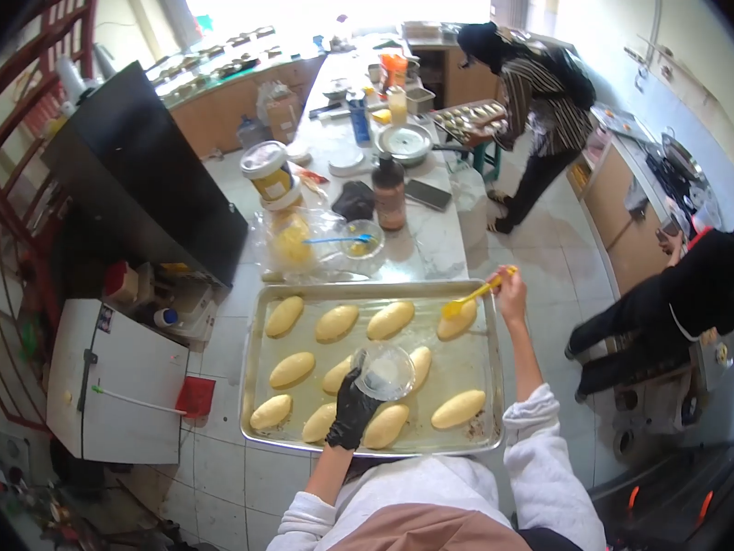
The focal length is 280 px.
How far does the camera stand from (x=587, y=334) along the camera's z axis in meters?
1.147

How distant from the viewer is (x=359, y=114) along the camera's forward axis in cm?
86.2

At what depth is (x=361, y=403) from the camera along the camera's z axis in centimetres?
46.3

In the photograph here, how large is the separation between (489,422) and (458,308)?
274 mm

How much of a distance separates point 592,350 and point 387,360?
1361mm

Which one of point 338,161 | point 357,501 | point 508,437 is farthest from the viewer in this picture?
point 338,161

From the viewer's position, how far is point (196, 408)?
4.366ft

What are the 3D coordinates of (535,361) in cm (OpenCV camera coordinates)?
(30.5, 15.4, 42.9)

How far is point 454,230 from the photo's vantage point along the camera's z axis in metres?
0.769

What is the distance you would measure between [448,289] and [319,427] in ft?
1.444

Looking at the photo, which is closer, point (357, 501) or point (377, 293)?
point (357, 501)

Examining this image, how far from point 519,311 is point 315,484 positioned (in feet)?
1.564

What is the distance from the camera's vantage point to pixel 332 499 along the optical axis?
0.361 metres

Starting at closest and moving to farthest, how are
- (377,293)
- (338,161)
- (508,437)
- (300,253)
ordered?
(508,437) < (377,293) < (300,253) < (338,161)

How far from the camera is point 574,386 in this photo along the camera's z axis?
1123mm

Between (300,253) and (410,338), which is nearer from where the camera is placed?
(410,338)

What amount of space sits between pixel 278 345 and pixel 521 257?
56.33 inches

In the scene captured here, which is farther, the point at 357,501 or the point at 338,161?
the point at 338,161

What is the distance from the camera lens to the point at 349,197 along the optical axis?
0.830 metres

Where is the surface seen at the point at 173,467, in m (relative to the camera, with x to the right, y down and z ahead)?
(-1.207, 1.186, 1.134)

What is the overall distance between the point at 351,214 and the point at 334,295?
247 mm

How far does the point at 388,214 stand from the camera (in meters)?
0.719

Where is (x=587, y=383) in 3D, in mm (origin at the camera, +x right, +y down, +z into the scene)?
(1176, 568, 1083)
